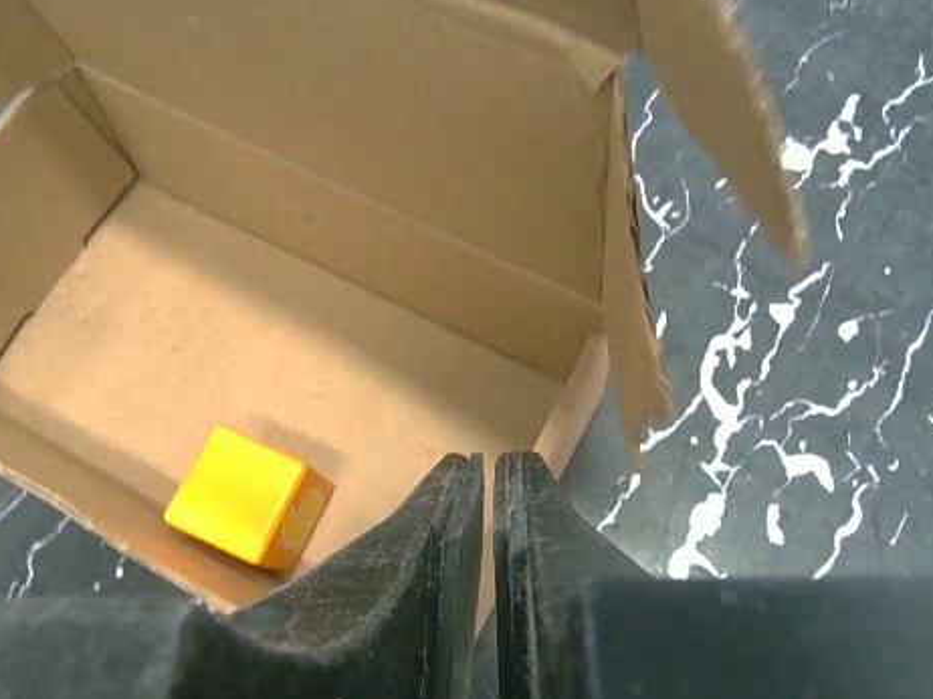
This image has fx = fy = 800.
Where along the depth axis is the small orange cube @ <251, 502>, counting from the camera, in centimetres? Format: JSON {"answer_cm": 20.3}
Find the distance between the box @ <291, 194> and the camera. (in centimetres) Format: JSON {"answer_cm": 22.0}
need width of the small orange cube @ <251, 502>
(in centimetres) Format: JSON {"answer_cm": 3.7}
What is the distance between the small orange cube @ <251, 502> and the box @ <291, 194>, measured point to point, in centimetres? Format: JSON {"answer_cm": 8.4}
